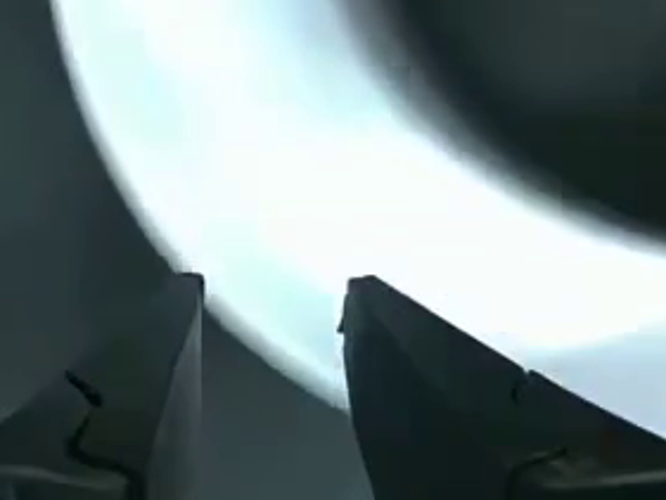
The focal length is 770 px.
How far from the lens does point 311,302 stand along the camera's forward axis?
197 mm

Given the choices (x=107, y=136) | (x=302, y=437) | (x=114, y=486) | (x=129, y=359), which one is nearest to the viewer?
(x=114, y=486)

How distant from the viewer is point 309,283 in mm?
198

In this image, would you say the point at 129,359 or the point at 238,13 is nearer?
the point at 129,359

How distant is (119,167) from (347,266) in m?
0.066

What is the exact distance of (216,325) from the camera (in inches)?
8.30

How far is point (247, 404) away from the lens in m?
0.214

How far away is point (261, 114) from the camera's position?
0.200 meters

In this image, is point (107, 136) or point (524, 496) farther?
point (107, 136)

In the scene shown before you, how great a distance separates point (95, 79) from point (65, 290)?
0.060 m

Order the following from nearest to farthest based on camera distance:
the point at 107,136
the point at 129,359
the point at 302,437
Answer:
the point at 129,359
the point at 107,136
the point at 302,437

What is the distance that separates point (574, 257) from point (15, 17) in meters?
0.165

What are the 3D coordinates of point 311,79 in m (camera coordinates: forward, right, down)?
(0.204, -0.006, -0.045)

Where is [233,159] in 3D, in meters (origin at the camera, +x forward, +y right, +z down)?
(0.195, -0.026, -0.023)

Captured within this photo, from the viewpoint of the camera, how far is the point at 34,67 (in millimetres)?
191

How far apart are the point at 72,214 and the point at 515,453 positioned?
15.8cm

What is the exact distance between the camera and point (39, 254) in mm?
197

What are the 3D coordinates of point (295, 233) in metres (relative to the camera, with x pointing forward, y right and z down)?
(0.201, -0.010, -0.004)

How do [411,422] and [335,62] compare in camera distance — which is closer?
[411,422]

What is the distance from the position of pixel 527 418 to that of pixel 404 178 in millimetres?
145

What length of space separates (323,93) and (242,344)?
7.1cm

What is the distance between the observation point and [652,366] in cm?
21.7

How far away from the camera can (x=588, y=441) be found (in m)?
0.069
